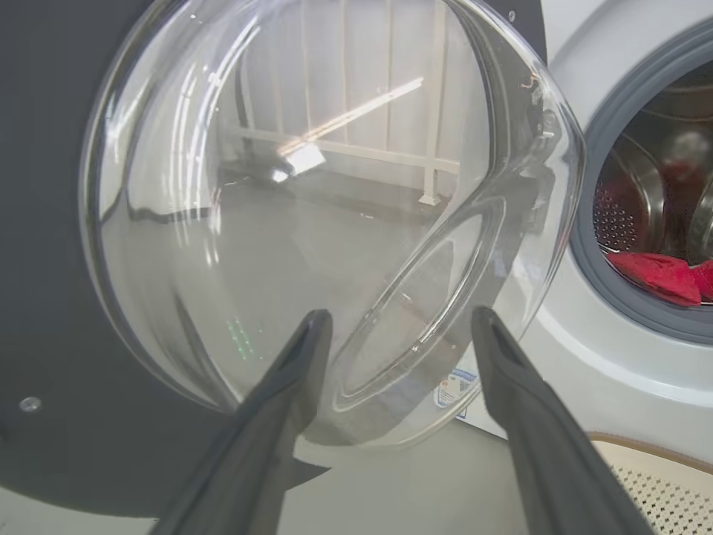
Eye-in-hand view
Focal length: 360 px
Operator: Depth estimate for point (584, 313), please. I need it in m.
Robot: 0.429 meters
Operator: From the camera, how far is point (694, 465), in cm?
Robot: 38.7 centimeters
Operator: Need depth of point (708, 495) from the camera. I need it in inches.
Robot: 15.0 inches
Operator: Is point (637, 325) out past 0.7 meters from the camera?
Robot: no
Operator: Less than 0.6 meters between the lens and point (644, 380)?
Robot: yes
